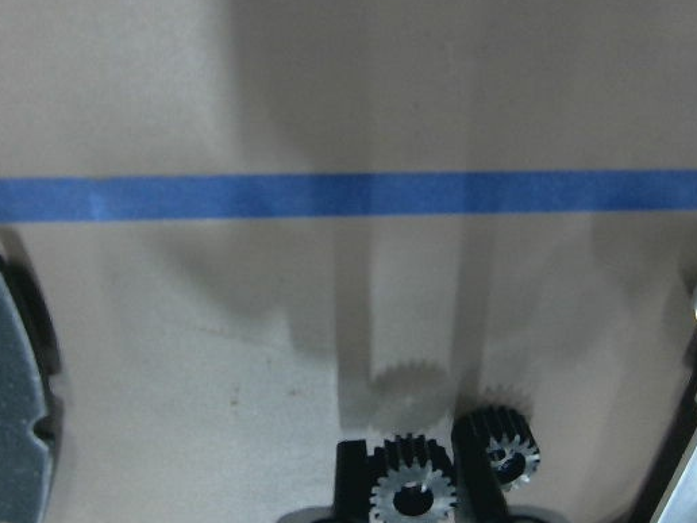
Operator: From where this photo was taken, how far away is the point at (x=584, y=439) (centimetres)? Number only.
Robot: 17.5
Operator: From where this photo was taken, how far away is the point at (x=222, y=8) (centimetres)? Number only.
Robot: 11.2
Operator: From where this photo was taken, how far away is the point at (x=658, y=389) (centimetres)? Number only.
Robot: 16.8
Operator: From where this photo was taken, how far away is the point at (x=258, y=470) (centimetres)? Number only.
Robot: 17.1
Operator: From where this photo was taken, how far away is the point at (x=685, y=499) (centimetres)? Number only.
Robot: 17.2
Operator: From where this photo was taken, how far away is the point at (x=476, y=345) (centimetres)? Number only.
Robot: 15.5
